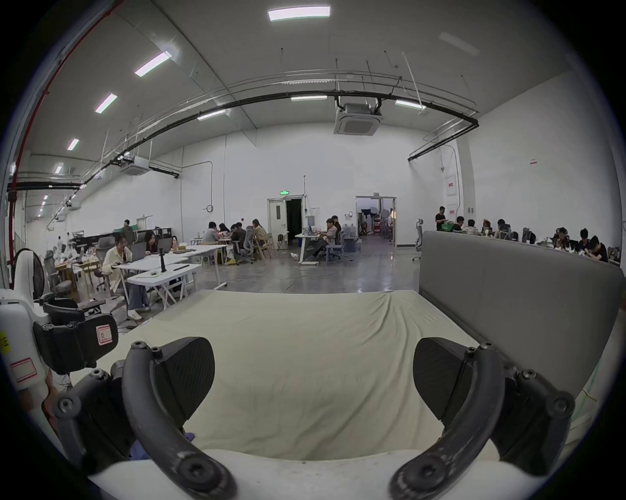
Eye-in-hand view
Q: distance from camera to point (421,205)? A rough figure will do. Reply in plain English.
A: Its depth is about 6.8 m.
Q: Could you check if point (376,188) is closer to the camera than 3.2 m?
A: no
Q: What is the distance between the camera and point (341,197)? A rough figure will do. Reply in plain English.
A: The depth is 7.0 m.
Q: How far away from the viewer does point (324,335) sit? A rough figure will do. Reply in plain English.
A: 0.9 m or so.
